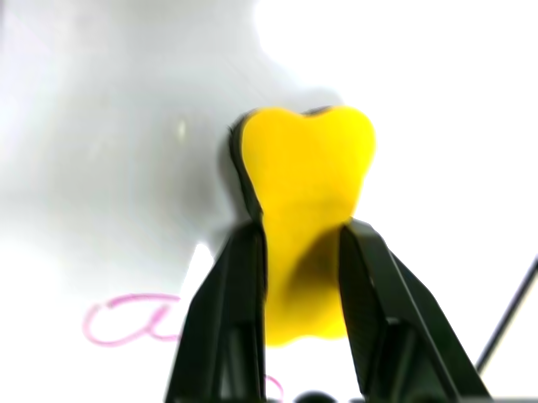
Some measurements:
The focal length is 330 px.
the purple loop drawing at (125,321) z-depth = 114 mm
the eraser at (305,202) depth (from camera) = 85 mm
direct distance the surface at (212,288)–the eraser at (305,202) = 32 mm
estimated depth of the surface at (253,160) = 81 mm
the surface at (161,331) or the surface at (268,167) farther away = the surface at (161,331)
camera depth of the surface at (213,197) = 105 mm
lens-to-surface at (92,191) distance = 97 mm
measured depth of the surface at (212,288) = 68 mm
